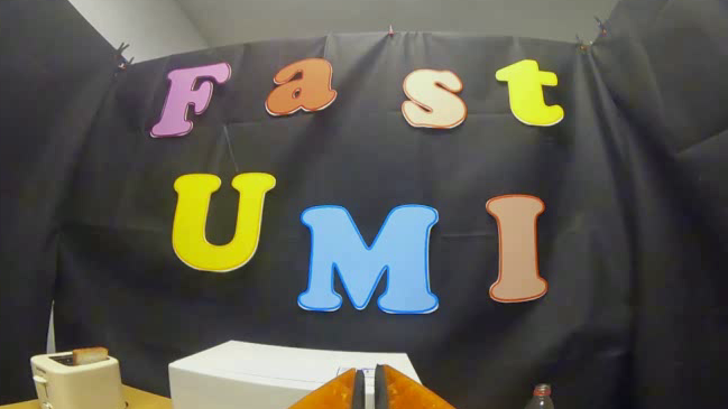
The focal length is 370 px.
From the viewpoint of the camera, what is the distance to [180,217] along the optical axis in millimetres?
942

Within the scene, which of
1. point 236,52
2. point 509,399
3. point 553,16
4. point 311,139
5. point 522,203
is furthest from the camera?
point 553,16

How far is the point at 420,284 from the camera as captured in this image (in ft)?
2.702

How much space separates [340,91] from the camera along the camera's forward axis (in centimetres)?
104.9

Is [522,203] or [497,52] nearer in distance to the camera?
[522,203]

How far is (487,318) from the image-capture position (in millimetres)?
776

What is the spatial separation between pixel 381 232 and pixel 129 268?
2.408 ft

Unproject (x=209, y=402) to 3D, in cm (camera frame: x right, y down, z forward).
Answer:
(-23.4, 33.6, 43.7)

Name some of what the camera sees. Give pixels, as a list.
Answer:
- white toaster [77,388]

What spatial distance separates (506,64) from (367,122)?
512 mm

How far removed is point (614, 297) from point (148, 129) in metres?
1.475

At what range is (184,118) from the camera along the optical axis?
3.518ft

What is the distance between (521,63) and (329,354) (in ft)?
3.585

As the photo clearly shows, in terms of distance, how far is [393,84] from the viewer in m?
1.039

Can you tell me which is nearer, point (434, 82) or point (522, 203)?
point (522, 203)

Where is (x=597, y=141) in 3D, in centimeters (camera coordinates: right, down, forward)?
(64.4, -20.9, 86.1)

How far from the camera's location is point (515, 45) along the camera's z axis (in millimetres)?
1066

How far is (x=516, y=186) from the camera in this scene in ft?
2.872
